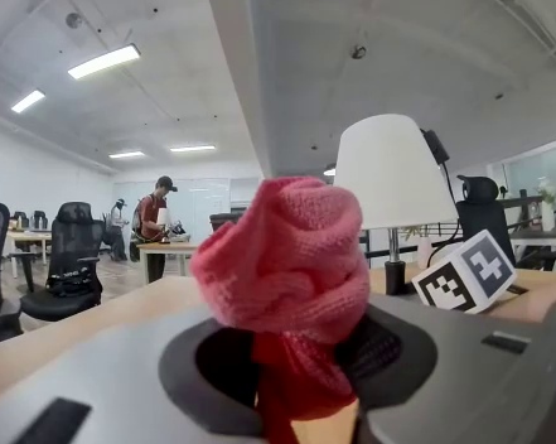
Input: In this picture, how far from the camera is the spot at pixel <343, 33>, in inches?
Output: 68.8 in
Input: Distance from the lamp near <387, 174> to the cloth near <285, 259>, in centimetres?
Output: 22.4 cm
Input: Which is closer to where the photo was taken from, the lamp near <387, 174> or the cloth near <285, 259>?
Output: The cloth
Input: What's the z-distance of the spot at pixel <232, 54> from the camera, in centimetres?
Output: 103.8 cm
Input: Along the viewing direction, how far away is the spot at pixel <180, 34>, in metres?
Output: 1.746 m
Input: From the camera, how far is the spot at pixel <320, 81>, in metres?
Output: 2.744 m
